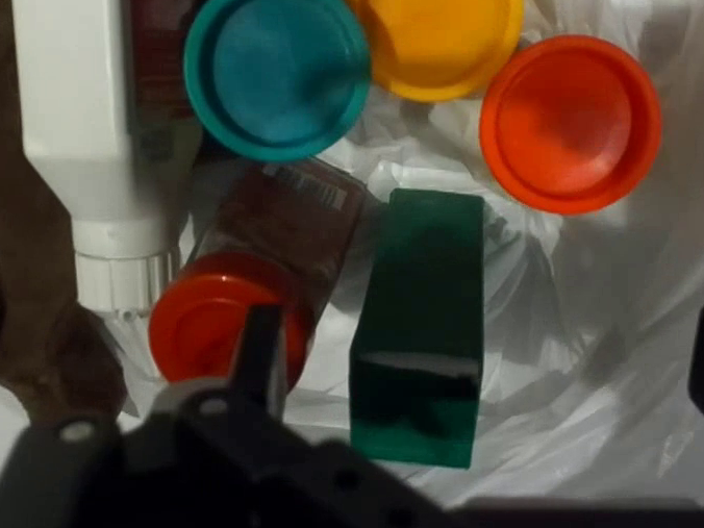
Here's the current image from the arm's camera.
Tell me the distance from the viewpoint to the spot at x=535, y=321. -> Somewhere near 30.0 centimeters.
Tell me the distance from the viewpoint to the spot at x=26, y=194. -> Somewhere near 25.0 centimeters.
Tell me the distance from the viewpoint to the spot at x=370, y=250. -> Somewhere near 28.8 centimeters.
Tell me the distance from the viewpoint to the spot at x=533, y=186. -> Somewhere near 22.5 centimeters.
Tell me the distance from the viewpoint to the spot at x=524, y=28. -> Somewhere near 25.0 centimeters.
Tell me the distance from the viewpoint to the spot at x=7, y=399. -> Somewhere near 37.1 centimeters.
